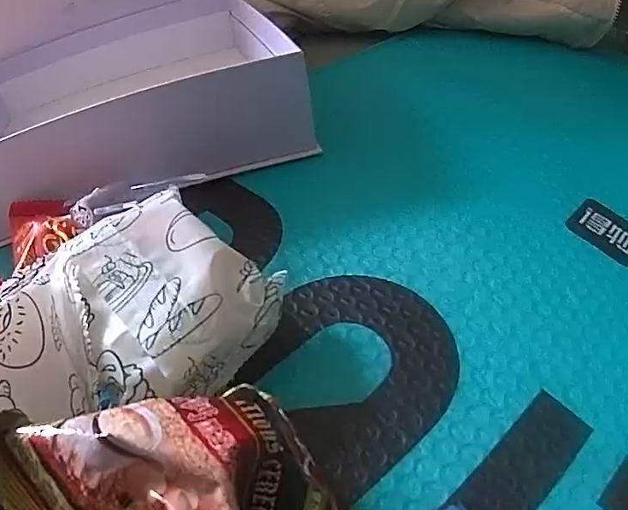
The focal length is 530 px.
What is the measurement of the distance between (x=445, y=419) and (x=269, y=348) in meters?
0.07

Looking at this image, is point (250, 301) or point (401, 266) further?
point (401, 266)

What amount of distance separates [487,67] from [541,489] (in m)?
0.33

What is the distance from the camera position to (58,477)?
10.2 cm

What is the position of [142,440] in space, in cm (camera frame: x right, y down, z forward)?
(-3.7, 4.0, 10.5)

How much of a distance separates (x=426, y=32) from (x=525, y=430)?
1.266 feet

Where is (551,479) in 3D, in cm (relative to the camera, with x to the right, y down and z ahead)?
(8.1, 6.8, 14.8)

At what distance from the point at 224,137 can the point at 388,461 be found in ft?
0.58

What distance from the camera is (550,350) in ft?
0.61

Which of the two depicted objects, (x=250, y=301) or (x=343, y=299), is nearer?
(x=250, y=301)

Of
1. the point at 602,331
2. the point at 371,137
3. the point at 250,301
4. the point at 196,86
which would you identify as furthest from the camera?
the point at 371,137

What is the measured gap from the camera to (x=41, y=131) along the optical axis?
228 mm

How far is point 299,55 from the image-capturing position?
249mm

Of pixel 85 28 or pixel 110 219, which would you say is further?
pixel 85 28

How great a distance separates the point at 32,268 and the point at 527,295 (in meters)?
0.20

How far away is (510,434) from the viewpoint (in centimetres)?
16.2

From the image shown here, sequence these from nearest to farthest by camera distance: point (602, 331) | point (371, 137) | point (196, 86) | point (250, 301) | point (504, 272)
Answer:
point (250, 301) < point (602, 331) < point (504, 272) < point (196, 86) < point (371, 137)

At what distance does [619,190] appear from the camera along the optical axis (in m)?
0.26

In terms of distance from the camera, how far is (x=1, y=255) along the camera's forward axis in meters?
0.25

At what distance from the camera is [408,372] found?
18.3cm

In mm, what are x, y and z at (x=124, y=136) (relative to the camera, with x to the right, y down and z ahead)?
(-91, -62, 245)

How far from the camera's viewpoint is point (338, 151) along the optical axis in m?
0.29

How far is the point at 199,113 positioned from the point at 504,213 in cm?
15.5
